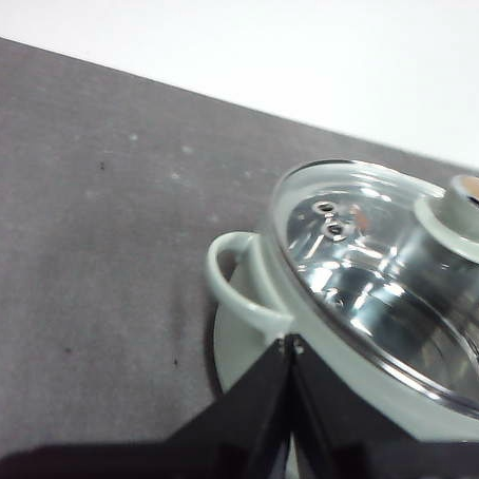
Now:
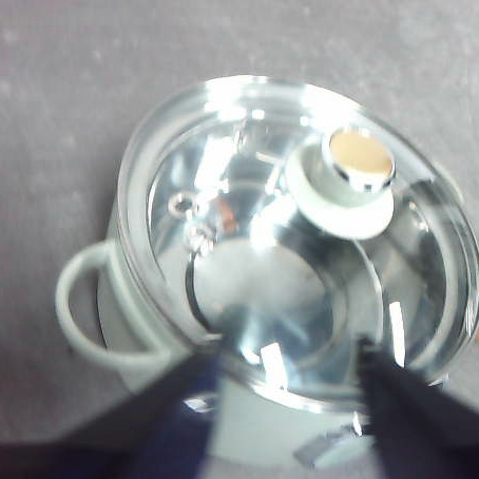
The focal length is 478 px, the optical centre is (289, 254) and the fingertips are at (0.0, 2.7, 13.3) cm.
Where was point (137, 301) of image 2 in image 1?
[271, 269]
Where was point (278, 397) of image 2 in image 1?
[399, 373]
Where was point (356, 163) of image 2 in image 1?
out of view
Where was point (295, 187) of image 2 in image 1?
[425, 218]
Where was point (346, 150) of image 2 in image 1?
[477, 186]
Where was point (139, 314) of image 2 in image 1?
[270, 283]
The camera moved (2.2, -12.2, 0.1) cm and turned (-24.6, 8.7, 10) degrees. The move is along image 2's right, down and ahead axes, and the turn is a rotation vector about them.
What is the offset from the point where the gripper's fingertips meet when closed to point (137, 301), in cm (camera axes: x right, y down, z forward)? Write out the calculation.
Same point in image 1: (271, 269)
Lens distortion: small
With the camera's turn undone = (271, 269) rotated by (24.6, -8.7, -10) degrees = (176, 62)
Parallax in y = 62 − 301 = -239 px
Pixels from centre = 62 − 254 = -192 px
Depth = (focal length × move down − pixels from centre × move ahead) / parallax = (478 × (-12.2) − (-192) × 0.1) / (-239) = (-5831.6 − (-19.2)) / (-239) = -5812.4 / (-239) = 24.3 cm
Right of the camera = (x − centre x) × depth / focal length = (137 − 289) × 24.3 / 478 = -7.7 cm
Down from the camera = (y − centre y) × depth / focal length = (301 − 254) × 24.3 / 478 = 2.4 cm
From the fingertips = (right, down, depth) − fingertips = (-7.7, 2.4, 24.3) − (0.0, 2.7, 13.3) = (-7.7, -0.3, 11.0) cm
Between the fingers? no
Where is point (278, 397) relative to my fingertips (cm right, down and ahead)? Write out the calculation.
Same point in image 1: (399, 373)
Lens distortion: small
With the camera's turn undone = (399, 373) rotated by (24.6, -8.7, -10) degrees = (324, 151)
Parallax in y = 151 − 397 = -246 px
Pixels from centre = 151 − 254 = -103 px
Depth = (focal length × move down − pixels from centre × move ahead) / parallax = (478 × (-12.2) − (-103) × 0.1) / (-246) = (-5831.6 − (-10.3)) / (-246) = -5821.3 / (-246) = 23.7 cm
Right of the camera = (x − centre x) × depth / focal length = (278 − 289) × 23.7 / 478 = -0.5 cm
Down from the camera = (y − centre y) × depth / focal length = (397 − 254) × 23.7 / 478 = 7.1 cm
From the fingertips = (right, down, depth) − fingertips = (-0.5, 7.1, 23.7) − (0.0, 2.7, 13.3) = (-0.5, 4.4, 10.4) cm
Between the fingers? no
